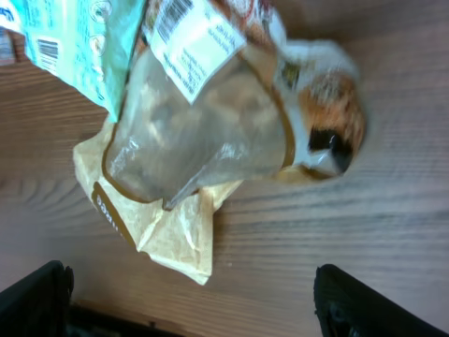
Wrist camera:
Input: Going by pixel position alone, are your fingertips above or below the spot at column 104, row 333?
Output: above
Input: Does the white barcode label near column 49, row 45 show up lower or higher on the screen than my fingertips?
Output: higher
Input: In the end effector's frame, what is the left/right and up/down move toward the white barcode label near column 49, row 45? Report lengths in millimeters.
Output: left: 96, then up: 62
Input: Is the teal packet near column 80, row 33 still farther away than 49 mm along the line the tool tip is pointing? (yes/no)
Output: yes
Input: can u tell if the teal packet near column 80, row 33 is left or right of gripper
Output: left
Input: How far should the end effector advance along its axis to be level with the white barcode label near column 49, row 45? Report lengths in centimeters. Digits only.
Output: 13.4
